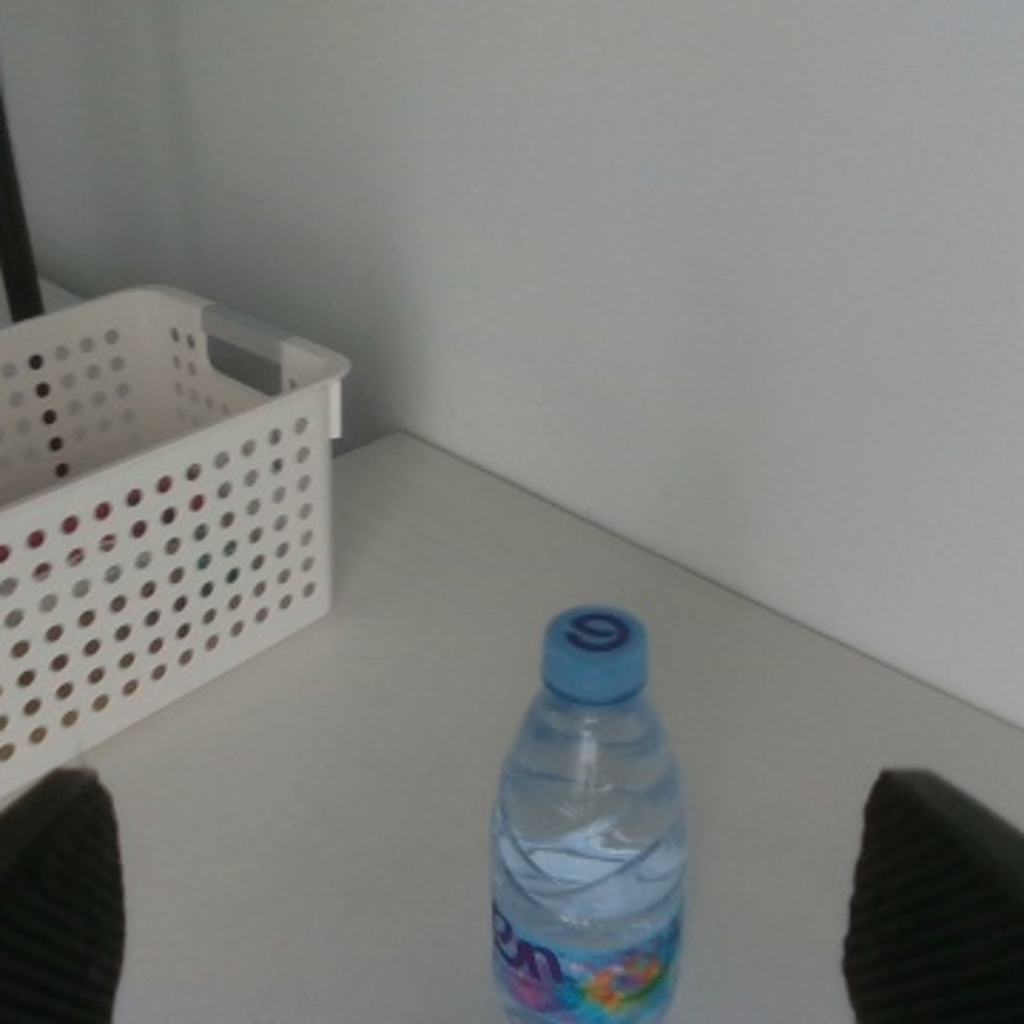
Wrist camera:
The blue cap is at a depth of 36.8 centimeters.
The bottle is at a depth of 38.5 centimeters.
Side to side, the width of the blue cap is about 2.9 centimeters.
